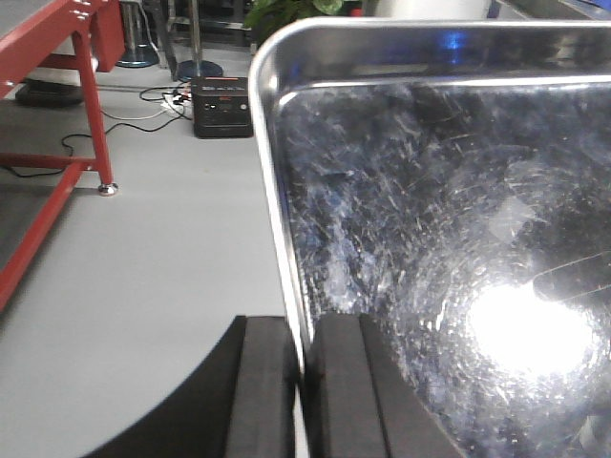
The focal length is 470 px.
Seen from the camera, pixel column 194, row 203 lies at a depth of 1.766 m.
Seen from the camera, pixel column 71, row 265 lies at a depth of 1.413 m.
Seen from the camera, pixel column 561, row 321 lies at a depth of 0.152 m.
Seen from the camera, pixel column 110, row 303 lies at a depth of 1.303 m.
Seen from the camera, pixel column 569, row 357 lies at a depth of 0.149 m.
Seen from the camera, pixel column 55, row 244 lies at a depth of 1.476 m.
